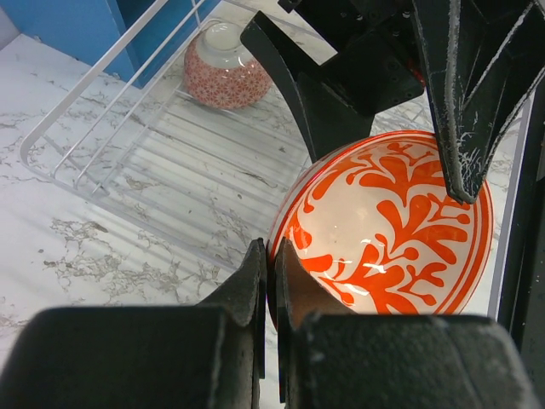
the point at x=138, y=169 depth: 15.6 inches
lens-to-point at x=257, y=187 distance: 15.8 inches
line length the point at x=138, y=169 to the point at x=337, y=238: 11.7 inches
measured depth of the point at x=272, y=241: 5.1 inches
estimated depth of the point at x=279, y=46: 7.3 inches
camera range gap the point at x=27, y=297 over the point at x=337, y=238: 5.7 inches
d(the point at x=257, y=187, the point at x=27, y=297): 10.4 inches
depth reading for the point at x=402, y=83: 7.6 inches
